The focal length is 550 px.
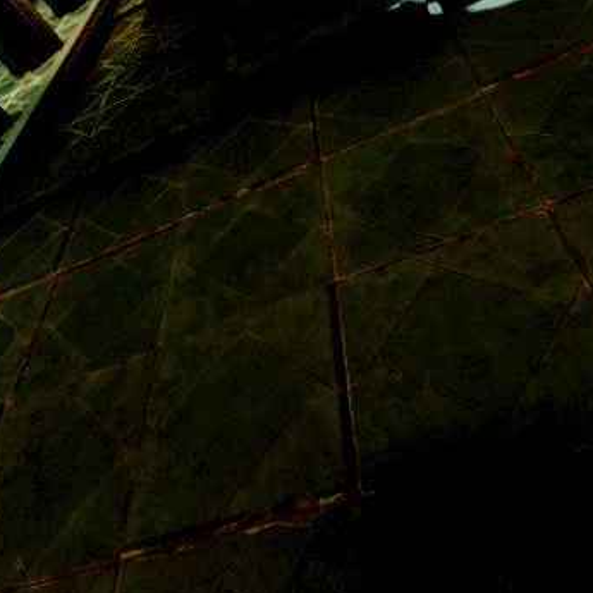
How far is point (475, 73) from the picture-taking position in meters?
3.34

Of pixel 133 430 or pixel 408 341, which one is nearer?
pixel 408 341

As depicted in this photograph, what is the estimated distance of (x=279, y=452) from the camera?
239 cm

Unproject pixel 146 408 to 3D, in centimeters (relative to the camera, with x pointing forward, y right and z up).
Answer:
(292, -75, -55)

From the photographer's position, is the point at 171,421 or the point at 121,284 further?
the point at 121,284

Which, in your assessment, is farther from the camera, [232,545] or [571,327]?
[232,545]

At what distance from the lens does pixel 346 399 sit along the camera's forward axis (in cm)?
242

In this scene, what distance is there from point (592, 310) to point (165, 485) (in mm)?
1963

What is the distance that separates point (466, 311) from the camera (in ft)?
7.84

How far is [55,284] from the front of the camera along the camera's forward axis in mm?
4239

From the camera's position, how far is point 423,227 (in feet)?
9.20

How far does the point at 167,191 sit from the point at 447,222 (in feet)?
7.85

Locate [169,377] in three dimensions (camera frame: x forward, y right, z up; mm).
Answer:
(2980, -656, -408)

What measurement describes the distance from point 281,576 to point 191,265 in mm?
1977

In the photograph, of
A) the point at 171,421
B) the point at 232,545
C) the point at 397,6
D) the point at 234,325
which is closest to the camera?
the point at 232,545

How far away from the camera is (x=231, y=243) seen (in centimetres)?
350

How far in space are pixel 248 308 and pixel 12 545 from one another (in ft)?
5.17

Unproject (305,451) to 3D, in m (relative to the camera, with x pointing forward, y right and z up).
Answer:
(2.33, 0.04, -0.63)

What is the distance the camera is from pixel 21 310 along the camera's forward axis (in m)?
4.21

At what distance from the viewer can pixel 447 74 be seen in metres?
3.51

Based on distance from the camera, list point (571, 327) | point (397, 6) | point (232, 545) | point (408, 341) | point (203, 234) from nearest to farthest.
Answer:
point (571, 327) < point (232, 545) < point (408, 341) < point (203, 234) < point (397, 6)

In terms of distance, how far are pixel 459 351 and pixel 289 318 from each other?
2.94ft

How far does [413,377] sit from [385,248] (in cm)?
78
